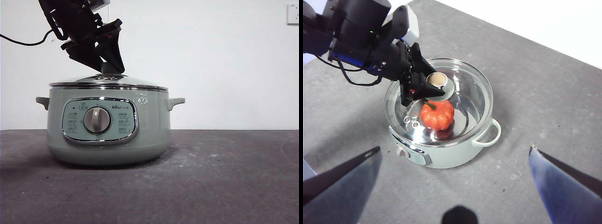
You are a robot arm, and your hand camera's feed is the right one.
Question: How far must the jaws travel forward to reach the level of the lid at pixel (471, 93)? A rough figure will do.
Answer: About 0.40 meters

Question: Along the approach vector, what's the offset from the TCP to the pot at pixel (452, 156)? A rough figure will do.
Answer: About 0.26 meters

Question: How far apart are the fingertips and the orange pumpkin at pixel (437, 115)? A rough figure will do.
Answer: About 0.35 meters

